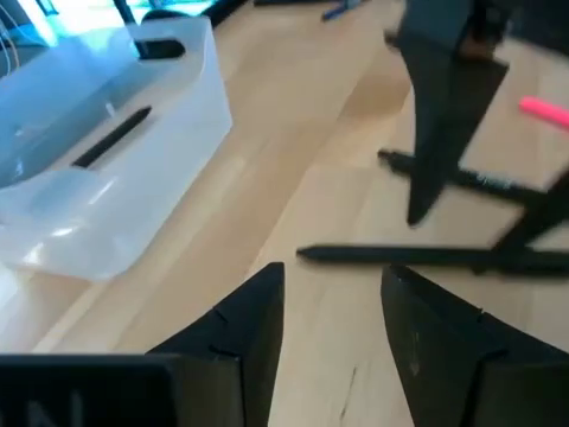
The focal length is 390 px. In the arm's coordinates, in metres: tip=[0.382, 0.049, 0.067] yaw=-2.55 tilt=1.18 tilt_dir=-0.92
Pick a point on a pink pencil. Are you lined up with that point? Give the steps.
Pink pencil: pixel (535, 106)
Spot straight below the gripper: (353, 394)
Error right in the image: about 0.147 m
Error up in the image: about 0.181 m
Image right, in the arm's axes = (cos(yaw), sin(yaw)) = (cos(-2.55), sin(-2.55)) = (-0.830, -0.558)
Image up, in the arm's axes = (-sin(yaw), cos(yaw)) = (0.558, -0.830)
Move = error right * image right + error up * image up = 0.147 * (-0.830, -0.558) + 0.181 * (0.558, -0.830) = (-0.021, -0.232) m
Goal = tip + move = (0.382, 0.049) + (-0.021, -0.232) = (0.361, -0.183) m
Length of the move = sqrt((-0.021)^2 + (-0.232)^2) = 0.233 m
Lined up (within 0.02 m)? 0.233 >= 0.02, so no
